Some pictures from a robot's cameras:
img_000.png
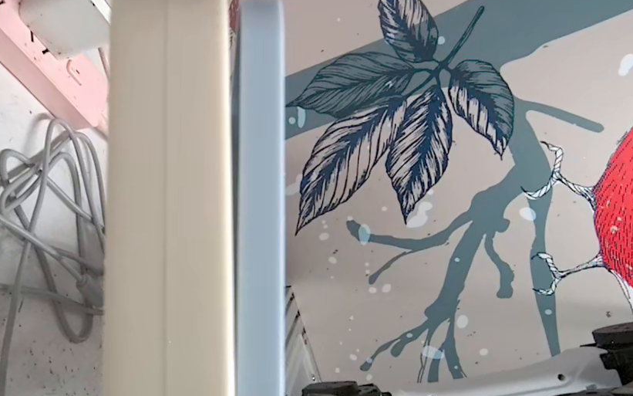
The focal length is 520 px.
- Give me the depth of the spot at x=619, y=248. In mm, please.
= 811
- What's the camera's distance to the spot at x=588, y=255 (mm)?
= 818
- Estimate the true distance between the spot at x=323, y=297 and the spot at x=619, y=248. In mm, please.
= 390
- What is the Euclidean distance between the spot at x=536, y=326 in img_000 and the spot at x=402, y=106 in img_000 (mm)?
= 351
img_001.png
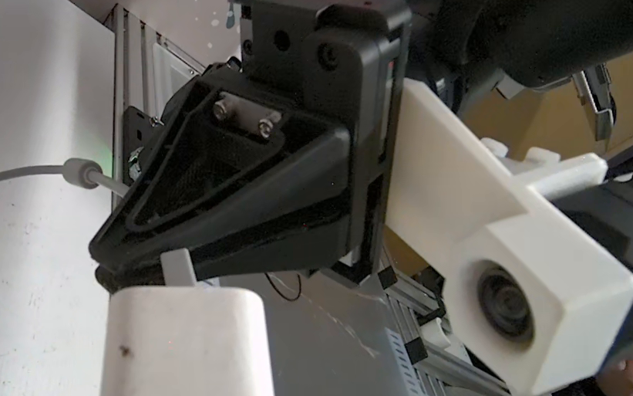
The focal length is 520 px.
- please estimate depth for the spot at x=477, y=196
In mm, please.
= 157
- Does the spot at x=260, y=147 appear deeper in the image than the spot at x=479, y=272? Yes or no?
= Yes.
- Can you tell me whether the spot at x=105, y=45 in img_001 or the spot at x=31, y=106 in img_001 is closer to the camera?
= spot at x=31, y=106 in img_001
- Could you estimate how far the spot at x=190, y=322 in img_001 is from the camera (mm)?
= 93
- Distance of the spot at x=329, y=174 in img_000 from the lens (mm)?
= 841
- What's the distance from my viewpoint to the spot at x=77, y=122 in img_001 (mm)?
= 489
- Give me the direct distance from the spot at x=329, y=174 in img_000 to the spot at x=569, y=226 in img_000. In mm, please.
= 318
